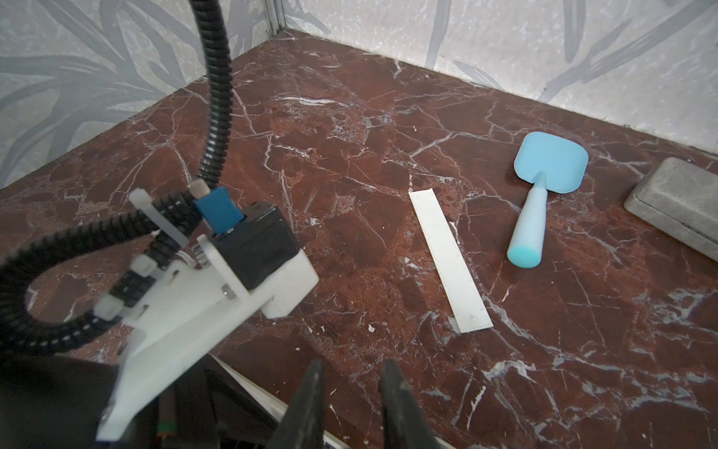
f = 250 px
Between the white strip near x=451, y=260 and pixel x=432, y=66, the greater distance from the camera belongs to pixel x=432, y=66.
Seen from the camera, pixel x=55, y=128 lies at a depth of 402 mm.
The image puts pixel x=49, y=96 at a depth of 384 mm.
